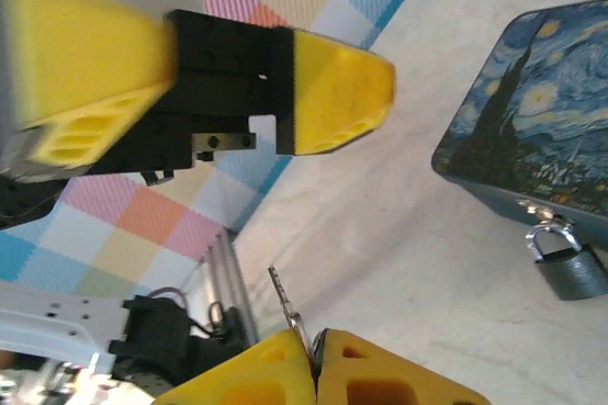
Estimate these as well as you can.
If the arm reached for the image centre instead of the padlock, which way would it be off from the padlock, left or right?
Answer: left
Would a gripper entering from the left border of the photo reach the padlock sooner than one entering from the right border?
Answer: no
